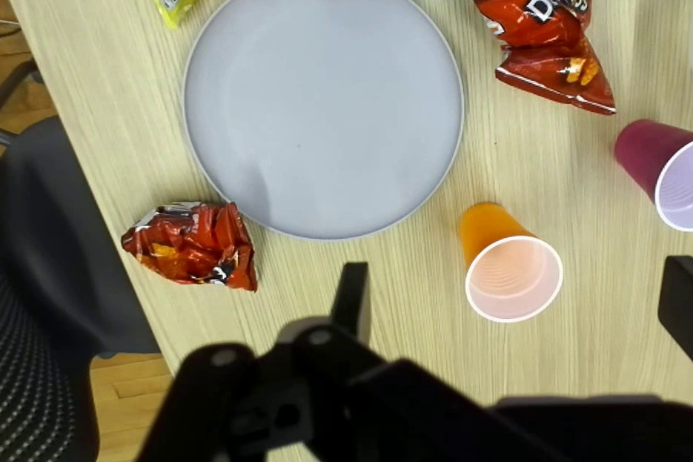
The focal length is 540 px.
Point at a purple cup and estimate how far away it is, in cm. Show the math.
Location: (691, 167)
Endpoints: (671, 226), (690, 131)
Size in pixels = sqrt((690 - 671)^2 + (226 - 131)^2) = 97 px
Real size ≈ 8.9 cm
Distance from the camera = focal length * real size / size in pixels = 540 * 8.9 / 97 = 49.5 cm
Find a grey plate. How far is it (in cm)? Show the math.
Location: (322, 98)
Endpoints: (190, 139), (457, 68)
Size in pixels = sqrt((457 - 190)^2 + (139 - 68)^2) = 276 px
Real size ≈ 26.8 cm
Distance from the camera = focal length * real size / size in pixels = 540 * 26.8 / 276 = 52.4 cm
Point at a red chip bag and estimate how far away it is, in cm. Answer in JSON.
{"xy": [536, 12], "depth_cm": 47.2}
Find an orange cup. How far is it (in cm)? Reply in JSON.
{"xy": [513, 261], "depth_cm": 60.6}
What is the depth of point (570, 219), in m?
0.62
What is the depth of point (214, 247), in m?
0.52
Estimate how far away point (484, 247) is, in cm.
49.8
